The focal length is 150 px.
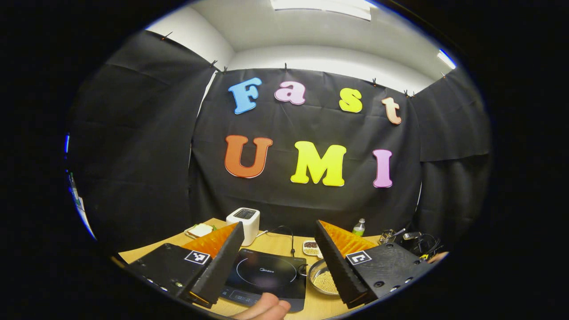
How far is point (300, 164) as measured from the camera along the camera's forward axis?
2.859 feet

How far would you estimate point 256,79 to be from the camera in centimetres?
90.7

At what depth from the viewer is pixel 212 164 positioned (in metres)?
0.897

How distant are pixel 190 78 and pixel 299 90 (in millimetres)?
877

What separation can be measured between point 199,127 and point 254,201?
738mm

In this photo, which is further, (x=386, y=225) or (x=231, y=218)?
(x=386, y=225)

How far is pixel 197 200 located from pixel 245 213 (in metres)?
0.516

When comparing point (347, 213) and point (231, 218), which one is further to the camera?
point (347, 213)

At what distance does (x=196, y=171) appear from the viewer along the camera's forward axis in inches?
35.38

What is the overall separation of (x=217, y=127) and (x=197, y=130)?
0.184 metres

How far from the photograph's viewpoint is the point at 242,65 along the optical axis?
110.3cm

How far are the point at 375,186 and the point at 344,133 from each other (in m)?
0.460

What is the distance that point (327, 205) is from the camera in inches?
32.66

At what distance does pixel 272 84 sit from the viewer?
2.961ft

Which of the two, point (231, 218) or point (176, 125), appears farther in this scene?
point (176, 125)

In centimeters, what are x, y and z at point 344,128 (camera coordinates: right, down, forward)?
(40.9, -25.7, 87.2)

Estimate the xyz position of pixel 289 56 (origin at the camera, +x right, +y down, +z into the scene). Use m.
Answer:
(0.056, -1.217, 1.057)

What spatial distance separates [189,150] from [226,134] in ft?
1.071

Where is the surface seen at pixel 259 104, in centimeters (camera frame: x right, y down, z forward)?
(-16.8, -45.6, 89.8)

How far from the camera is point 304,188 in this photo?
856mm

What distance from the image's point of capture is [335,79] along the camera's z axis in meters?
0.885
